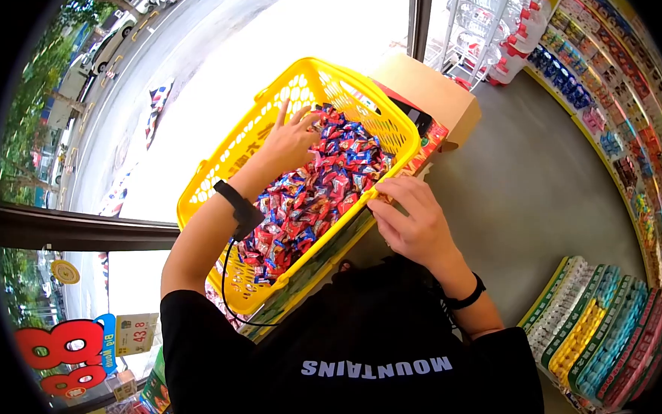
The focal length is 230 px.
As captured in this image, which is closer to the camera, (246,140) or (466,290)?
(466,290)

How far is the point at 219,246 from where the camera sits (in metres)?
0.33

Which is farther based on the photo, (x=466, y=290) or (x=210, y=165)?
(x=210, y=165)

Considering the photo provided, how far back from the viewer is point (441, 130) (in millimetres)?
558

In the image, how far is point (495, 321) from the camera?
0.995 feet

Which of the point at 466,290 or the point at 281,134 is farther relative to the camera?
the point at 281,134

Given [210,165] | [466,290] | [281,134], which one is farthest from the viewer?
[210,165]

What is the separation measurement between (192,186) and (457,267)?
53.6cm

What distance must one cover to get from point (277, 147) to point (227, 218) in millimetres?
145

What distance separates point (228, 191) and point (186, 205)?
20.3 cm

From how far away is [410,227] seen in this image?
0.885 ft

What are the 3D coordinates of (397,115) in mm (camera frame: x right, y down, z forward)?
(105, -147, 337)

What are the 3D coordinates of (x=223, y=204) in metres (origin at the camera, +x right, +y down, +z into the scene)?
(-0.162, -0.004, 0.322)

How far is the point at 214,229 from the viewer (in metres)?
0.31

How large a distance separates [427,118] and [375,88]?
11.21 inches

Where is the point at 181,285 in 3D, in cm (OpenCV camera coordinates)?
(-20.6, 10.5, 25.5)

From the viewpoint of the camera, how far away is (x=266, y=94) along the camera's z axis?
416mm

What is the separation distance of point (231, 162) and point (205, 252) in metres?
0.26

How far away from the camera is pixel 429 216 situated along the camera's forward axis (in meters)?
0.27

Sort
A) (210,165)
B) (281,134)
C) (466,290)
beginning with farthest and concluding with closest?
(210,165) → (281,134) → (466,290)

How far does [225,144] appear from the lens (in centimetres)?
43.6

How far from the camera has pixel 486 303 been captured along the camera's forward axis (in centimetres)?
31.3

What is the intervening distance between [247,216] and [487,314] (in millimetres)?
451
